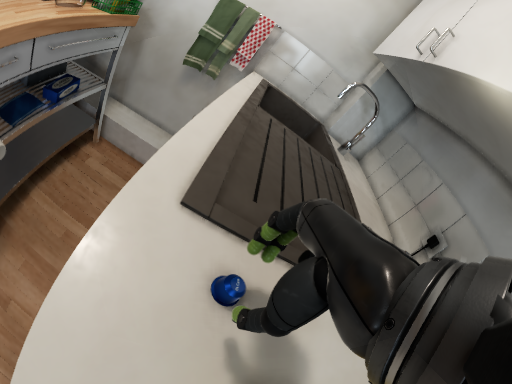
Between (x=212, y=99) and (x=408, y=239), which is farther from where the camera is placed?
(x=212, y=99)

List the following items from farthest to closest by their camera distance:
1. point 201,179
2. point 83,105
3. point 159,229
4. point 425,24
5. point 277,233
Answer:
point 83,105, point 425,24, point 201,179, point 159,229, point 277,233

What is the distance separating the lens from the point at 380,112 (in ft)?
3.290

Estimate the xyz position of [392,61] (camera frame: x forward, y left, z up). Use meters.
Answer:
(0.684, -0.611, 0.584)

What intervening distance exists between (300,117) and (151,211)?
107.6 centimetres

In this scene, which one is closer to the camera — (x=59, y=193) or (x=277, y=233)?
(x=277, y=233)

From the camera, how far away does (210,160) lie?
13.20 inches

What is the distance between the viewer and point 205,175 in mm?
306

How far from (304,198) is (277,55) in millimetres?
983

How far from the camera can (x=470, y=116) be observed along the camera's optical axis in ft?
1.299

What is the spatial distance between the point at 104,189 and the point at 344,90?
141.8 centimetres

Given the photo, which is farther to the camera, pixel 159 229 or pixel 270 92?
pixel 270 92

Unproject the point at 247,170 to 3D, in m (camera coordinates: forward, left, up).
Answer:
(0.389, 0.016, 0.040)

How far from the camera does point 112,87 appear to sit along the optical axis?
48.23 inches

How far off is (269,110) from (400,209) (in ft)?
2.774

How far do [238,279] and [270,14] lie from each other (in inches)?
50.31

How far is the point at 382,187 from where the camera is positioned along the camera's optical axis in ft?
3.017

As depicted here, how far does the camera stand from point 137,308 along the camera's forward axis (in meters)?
0.150

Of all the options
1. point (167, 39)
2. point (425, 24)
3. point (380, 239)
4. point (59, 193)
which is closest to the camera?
point (380, 239)

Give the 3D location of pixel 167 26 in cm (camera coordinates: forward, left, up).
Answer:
(95.5, 55.0, 102.9)

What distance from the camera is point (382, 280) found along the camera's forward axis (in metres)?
0.061

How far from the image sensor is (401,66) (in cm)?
64.3

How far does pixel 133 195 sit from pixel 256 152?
29.0cm
